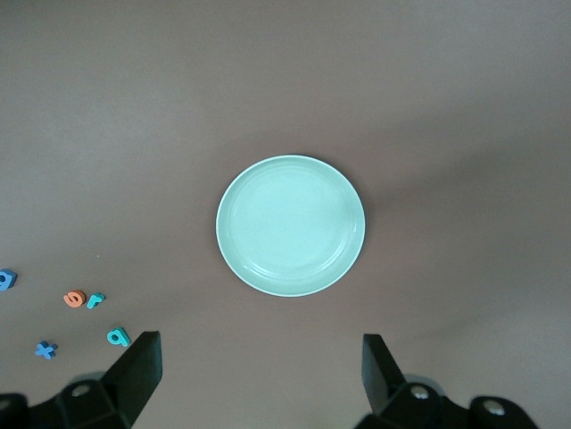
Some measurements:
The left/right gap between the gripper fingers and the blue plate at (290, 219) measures 1.7 centimeters right.
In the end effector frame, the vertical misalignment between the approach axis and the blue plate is 1.8 centimeters up.
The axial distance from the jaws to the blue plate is 31.8 centimeters.
